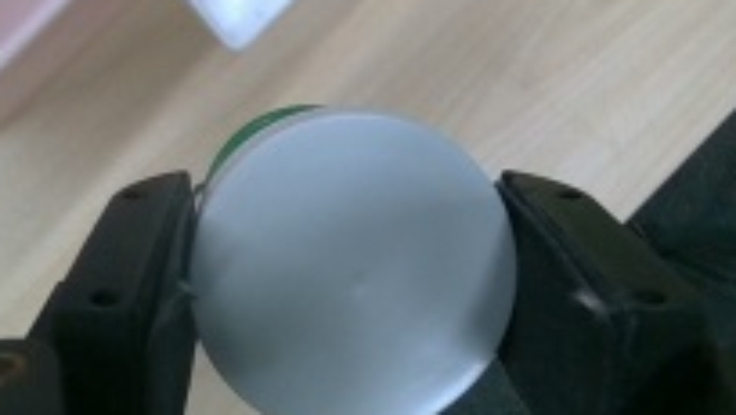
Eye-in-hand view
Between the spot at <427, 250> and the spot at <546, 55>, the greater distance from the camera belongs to the spot at <546, 55>.
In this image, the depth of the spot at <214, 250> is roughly 9 cm.
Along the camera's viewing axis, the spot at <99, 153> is 26 cm out.
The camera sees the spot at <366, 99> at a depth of 29 cm.
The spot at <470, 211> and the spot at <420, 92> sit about 20 cm from each other.
